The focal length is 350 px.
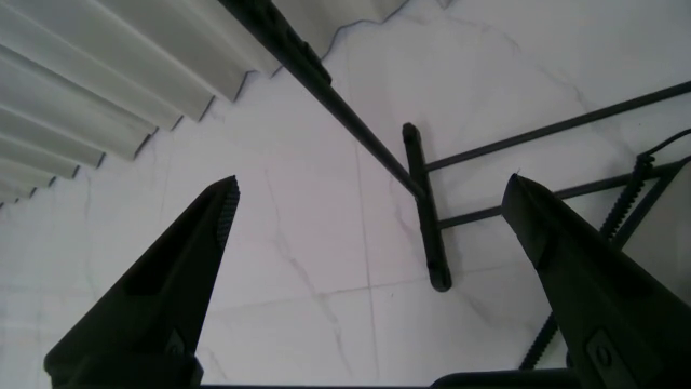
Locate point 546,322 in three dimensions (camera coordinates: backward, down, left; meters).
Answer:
(-0.622, 0.226, -0.366)

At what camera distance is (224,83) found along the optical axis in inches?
48.30

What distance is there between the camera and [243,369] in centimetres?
91.0

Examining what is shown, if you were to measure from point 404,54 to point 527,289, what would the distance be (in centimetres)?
68.6

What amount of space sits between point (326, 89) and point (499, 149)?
493 millimetres

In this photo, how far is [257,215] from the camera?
3.461 ft

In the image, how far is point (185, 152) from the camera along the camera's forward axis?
1.323 metres

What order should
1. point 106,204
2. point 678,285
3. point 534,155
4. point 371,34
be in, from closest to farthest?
1. point 678,285
2. point 534,155
3. point 371,34
4. point 106,204

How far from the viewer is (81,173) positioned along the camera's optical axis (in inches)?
64.96

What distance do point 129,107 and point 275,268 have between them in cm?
86.0

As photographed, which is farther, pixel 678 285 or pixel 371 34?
pixel 371 34

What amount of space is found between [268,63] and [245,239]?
59.2 centimetres

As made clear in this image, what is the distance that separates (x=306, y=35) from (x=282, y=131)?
0.297 m

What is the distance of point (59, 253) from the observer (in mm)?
1517

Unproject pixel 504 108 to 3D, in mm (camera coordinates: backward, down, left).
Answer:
(-798, -202, -372)

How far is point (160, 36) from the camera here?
3.400 ft

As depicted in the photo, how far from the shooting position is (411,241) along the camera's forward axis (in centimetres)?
80.3

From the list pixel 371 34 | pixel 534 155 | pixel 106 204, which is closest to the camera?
pixel 534 155

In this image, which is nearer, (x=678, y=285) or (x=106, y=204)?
(x=678, y=285)

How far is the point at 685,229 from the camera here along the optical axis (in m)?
0.582

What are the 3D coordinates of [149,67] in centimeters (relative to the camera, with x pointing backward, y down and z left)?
(-114.2, -42.5, 63.4)

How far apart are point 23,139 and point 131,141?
394 millimetres

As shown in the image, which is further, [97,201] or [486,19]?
[97,201]
